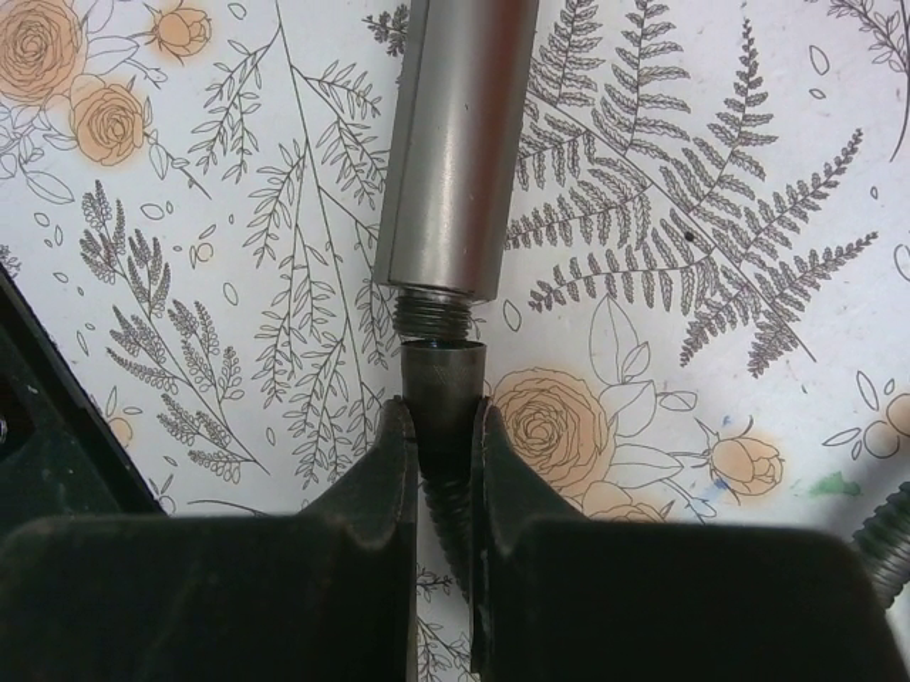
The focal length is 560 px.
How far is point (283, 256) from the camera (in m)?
0.176
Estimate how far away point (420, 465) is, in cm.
10.1
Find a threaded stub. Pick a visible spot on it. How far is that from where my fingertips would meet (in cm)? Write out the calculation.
Where the fingertips would meet: at (450, 419), depth ≈ 14.9 cm
Threaded stub: at (434, 316), depth ≈ 13.4 cm
Ahead = object depth - fingertip depth = 13.4 - 14.9 = -1.5 cm
Right of the fingertips ≈ -0.4 cm
Down from the fingertips ≈ -2.7 cm
Straight-line distance = √(ahead² + right² + down²) = √((-1.5)² + (-0.4)² + (-2.7)²) = 3.1 cm
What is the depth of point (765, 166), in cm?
15.3
